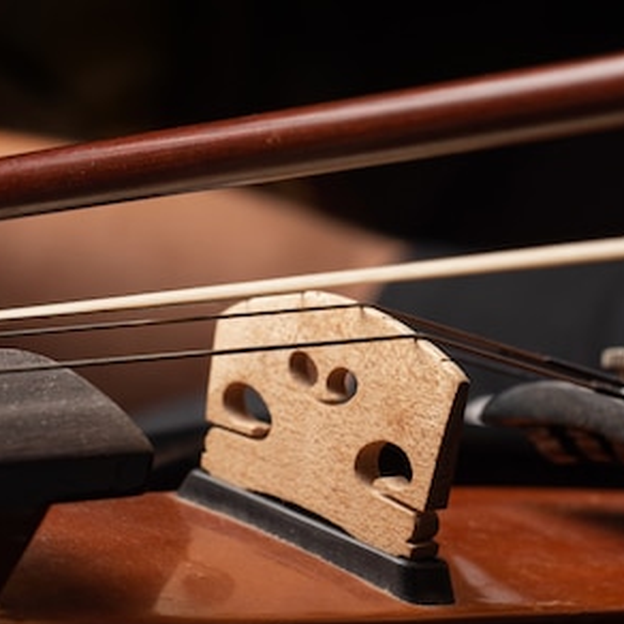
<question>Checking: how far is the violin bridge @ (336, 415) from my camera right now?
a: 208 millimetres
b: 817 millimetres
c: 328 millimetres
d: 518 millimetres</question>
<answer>c</answer>
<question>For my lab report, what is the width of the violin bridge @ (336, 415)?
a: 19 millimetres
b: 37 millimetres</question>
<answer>b</answer>
